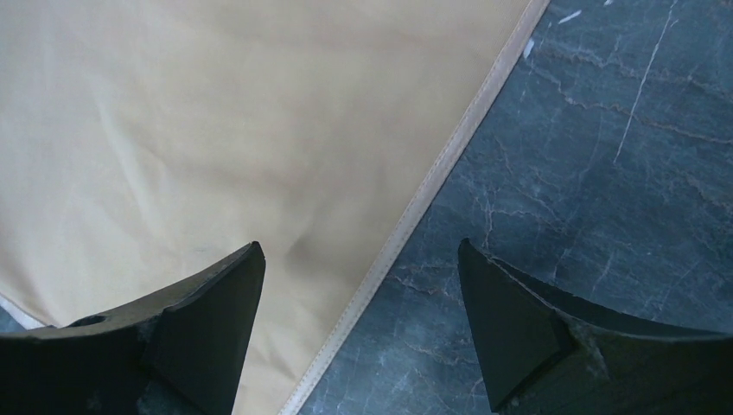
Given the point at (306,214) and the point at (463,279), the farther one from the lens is the point at (306,214).
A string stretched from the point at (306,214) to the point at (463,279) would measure 75 millimeters.
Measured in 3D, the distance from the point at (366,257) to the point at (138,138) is 136 millimeters.
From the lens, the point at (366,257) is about 165 millimeters away.
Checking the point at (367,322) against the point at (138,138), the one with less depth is the point at (367,322).
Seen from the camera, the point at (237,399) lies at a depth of 187 millimeters.
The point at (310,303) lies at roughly 173 millimeters from the camera.
